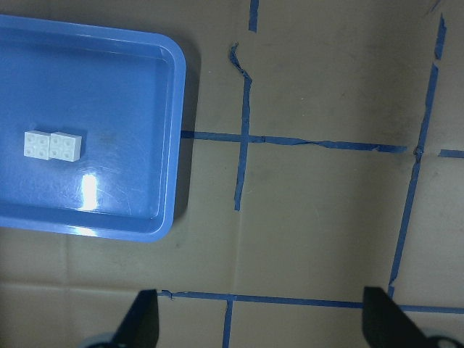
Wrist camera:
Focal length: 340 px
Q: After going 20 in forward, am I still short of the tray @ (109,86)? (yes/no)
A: no
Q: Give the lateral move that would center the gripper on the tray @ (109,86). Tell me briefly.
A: 7 in left, more or less.
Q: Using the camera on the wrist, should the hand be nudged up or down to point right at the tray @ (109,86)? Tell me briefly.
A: Up, in its own frame.
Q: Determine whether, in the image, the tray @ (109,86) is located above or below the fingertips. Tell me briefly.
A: The tray @ (109,86) appears above the fingertips in the image.
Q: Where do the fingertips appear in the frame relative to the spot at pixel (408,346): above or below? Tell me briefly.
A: The fingertips appear above the spot at pixel (408,346) in the frame.
